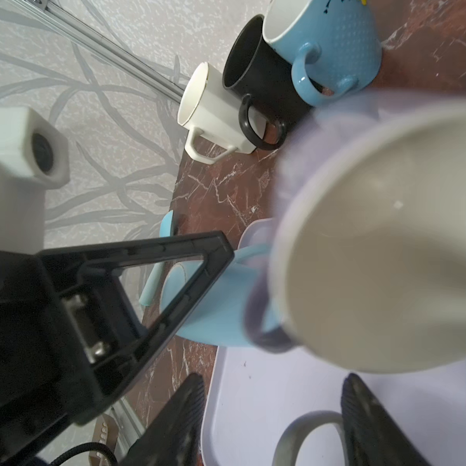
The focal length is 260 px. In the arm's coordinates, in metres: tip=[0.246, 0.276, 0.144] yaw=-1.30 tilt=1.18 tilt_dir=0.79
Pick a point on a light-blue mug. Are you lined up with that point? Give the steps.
Light-blue mug: at (321, 34)
Spot straight below the gripper: (420, 379)
Offset right in the picture ~ 0.017 m (measured in the arm's xy plane; from this camera angle, the point appears left of the landing spot)
Offset up in the picture ~ 0.235 m
Picture right, in the arm's axes = (cos(yaw), sin(yaw)) = (cos(-1.30), sin(-1.30)) = (0.267, -0.964)
Picture up, in the arm's axes = (-sin(yaw), cos(yaw)) = (0.964, 0.267)
Move = offset right * picture right + offset up * picture up = 0.017 * (0.267, -0.964) + 0.235 * (0.964, 0.267) = (0.231, 0.046) m
Target = tip + move = (0.246, 0.276) + (0.231, 0.046) = (0.477, 0.322) m
Length of the move = sqrt(0.231**2 + 0.046**2) = 0.236 m
Lined up (within 0.02 m)? 0.236 >= 0.02, so no
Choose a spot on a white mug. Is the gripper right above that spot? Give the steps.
White mug: at (209, 105)
Spot straight below the gripper: (420, 379)
Offset right in the picture ~ -0.141 m
Offset up in the picture ~ 0.290 m
Picture right, in the arm's axes = (cos(yaw), sin(yaw)) = (cos(-1.30), sin(-1.30)) = (0.267, -0.964)
Picture up, in the arm's axes = (-sin(yaw), cos(yaw)) = (0.964, 0.267)
Move = offset right * picture right + offset up * picture up = -0.141 * (0.267, -0.964) + 0.290 * (0.964, 0.267) = (0.242, 0.213) m
Target = tip + move = (0.246, 0.276) + (0.242, 0.213) = (0.488, 0.489) m
Length of the move = sqrt(0.242**2 + 0.213**2) = 0.322 m
Lined up (within 0.02 m)? 0.322 >= 0.02, so no
